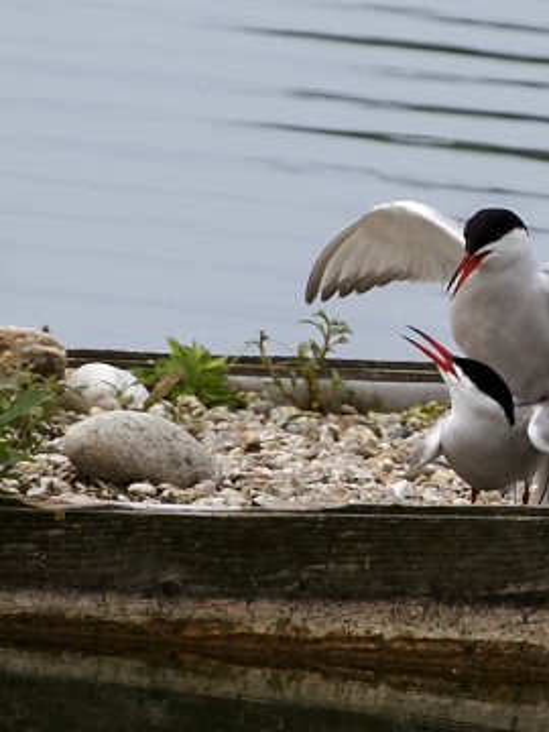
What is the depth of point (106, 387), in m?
11.367
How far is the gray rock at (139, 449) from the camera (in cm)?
977.3
